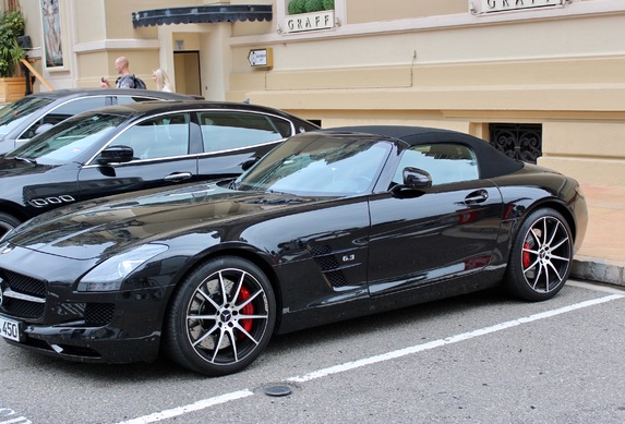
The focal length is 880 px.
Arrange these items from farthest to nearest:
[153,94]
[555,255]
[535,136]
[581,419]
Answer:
[535,136], [153,94], [555,255], [581,419]

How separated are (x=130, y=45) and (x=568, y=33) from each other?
8779 mm

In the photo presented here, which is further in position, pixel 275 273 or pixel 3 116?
pixel 3 116

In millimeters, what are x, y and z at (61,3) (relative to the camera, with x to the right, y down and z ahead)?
(-5092, -4228, 17870)

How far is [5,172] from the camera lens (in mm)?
7591

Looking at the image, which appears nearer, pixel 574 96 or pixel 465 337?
pixel 465 337

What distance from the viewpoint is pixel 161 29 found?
56.6 ft

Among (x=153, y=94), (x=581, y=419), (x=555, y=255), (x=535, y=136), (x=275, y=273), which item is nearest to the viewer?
(x=581, y=419)

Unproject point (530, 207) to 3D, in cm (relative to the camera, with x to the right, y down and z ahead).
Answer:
(167, -3, 678)

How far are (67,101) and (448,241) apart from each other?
577 cm

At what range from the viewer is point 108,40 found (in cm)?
1679

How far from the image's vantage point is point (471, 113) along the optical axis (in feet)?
42.3

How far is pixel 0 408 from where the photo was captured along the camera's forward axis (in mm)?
4780

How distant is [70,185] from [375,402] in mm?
3918

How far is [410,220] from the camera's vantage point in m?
6.06

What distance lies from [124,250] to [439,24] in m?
9.09

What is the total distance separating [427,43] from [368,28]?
1.25m

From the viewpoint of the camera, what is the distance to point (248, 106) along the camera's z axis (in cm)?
867

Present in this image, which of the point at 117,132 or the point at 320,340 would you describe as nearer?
the point at 320,340

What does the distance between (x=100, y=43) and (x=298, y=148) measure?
36.5 ft

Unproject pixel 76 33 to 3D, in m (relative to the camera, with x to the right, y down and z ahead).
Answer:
(-4.74, -3.60, 17.73)

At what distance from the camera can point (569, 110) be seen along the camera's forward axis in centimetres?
1163

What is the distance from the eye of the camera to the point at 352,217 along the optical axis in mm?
5840
